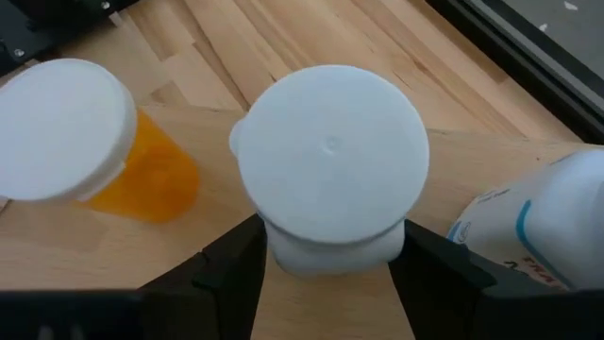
The orange bottle at (142, 179) sits 2.7in from the gripper's fingertips.
Seen from the wrist camera, the cap at (330, 156) sits off the gripper axis vertically, at 1.4in up.
In this image, the depth of the labelled white bottle at (538, 227) is roughly 3.2in.
